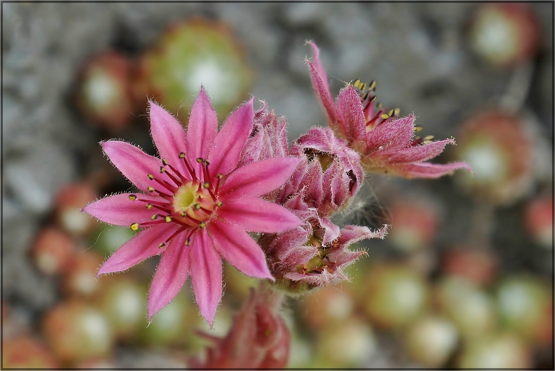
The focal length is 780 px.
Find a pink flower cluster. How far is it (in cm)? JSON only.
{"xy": [256, 192], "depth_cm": 6.8}
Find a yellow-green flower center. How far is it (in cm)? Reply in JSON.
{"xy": [192, 203], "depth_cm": 7.2}
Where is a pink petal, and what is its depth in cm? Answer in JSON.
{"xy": [205, 274], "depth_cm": 7.0}
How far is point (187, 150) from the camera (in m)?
0.07
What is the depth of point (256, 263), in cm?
6.7
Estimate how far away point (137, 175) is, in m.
0.07
